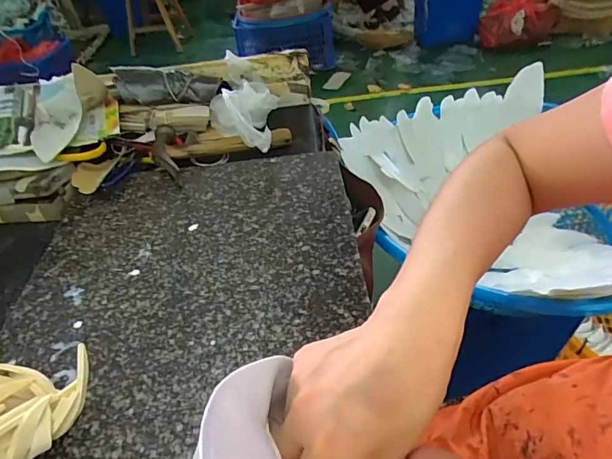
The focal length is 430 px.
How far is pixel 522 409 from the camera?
399mm

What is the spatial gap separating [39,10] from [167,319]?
8.627ft

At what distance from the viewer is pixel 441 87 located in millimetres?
2066

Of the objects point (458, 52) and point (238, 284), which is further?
point (458, 52)

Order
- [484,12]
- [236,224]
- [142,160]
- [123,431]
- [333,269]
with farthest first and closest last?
[484,12], [142,160], [236,224], [333,269], [123,431]

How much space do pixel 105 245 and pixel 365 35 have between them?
2.119m

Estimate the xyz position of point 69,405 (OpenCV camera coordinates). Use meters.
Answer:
(-0.165, 0.123, 0.296)

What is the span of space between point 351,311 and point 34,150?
45.7 cm

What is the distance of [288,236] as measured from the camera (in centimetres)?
45.7

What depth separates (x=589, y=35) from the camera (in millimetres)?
1992

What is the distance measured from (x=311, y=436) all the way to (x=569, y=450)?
239mm

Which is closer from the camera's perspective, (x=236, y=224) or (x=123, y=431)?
(x=123, y=431)

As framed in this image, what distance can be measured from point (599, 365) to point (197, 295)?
0.379 meters

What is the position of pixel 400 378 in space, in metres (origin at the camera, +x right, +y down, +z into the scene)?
(0.049, 0.078, 0.229)

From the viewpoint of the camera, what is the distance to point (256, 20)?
2124 mm

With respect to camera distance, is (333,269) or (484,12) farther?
(484,12)

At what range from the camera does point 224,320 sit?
0.386m

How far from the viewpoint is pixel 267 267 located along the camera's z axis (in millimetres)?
430

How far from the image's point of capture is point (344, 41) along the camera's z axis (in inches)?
99.74

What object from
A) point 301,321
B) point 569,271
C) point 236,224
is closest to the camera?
point 301,321

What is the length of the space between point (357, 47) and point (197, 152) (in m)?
2.126

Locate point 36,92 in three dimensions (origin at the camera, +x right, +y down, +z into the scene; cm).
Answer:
(-39.1, -19.8, 61.4)

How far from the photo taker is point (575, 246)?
0.752m
